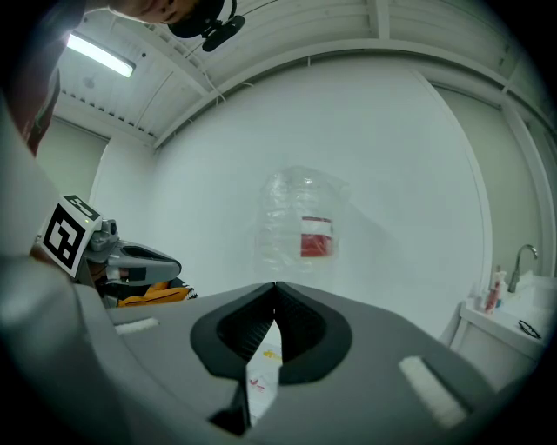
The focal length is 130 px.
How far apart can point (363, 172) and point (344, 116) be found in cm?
39.9

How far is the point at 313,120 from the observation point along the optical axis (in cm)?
71.0

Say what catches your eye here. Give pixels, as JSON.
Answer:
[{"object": "tap", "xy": [513, 280]}]

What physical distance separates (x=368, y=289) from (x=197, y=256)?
3.746ft

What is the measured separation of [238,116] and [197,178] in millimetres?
716

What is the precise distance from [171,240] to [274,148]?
133.2 centimetres

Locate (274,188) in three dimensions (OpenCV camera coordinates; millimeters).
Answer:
(-6, -92, 400)

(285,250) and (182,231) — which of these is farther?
(182,231)

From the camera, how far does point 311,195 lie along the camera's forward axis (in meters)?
0.364

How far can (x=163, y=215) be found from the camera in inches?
52.93

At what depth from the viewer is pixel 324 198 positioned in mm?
358

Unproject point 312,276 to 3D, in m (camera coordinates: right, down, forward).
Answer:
(0.094, 0.157, 0.326)

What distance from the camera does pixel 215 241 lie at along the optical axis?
878 mm

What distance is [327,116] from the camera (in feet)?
2.215

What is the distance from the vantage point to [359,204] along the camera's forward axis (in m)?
0.540

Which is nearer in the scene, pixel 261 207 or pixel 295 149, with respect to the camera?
pixel 261 207

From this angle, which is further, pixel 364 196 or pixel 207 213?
pixel 207 213

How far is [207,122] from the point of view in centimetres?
132.9
